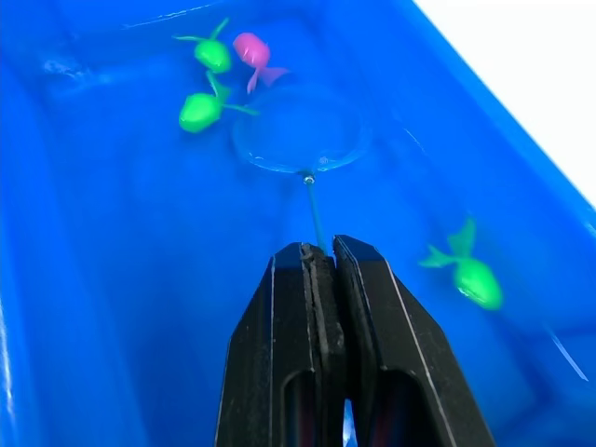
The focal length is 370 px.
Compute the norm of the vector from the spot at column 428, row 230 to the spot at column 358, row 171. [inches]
The spot at column 358, row 171 lies at a distance from the spot at column 428, row 230 of about 1.8 inches.
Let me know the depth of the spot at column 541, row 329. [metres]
The distance from the camera to the spot at column 541, row 329 is 0.151 metres.
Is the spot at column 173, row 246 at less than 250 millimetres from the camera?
Yes.
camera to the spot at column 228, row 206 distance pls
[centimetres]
From where the picture was taken, the spot at column 228, row 206 is about 17.6 centimetres away.
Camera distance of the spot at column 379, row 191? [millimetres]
The camera is separated from the spot at column 379, row 191 by 187 millimetres.
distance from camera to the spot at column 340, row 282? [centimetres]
Relative to the camera, the spot at column 340, row 282 sits at a depth of 7.5 centimetres.
